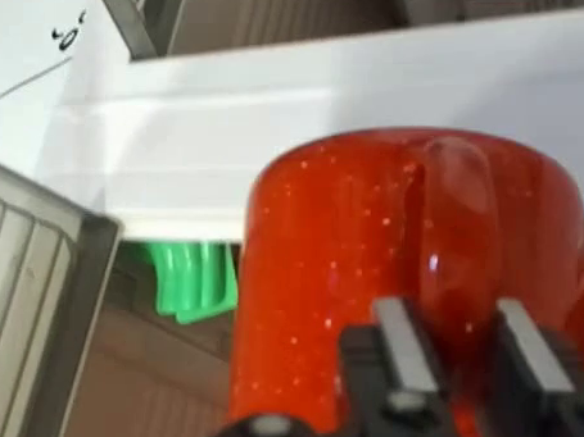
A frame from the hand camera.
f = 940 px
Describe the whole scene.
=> A shiny red mug with its handle facing the camera is close up, with the gripper's dark and grey fingers at the bottom of the view. Behind it are a white ledge or panel, a bright green ridged object, and grey-edged parts to the left. The background below is brownish and blurry.
which is nearer, the point at (356, 110) or the point at (457, 363)
Answer in JSON.
=> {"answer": "point at (457, 363)"}
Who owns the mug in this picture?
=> Can't tell from the photo.
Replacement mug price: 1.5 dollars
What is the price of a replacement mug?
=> A replacement mug costs 1.5 dollars.
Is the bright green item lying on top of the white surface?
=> No, it isn't.
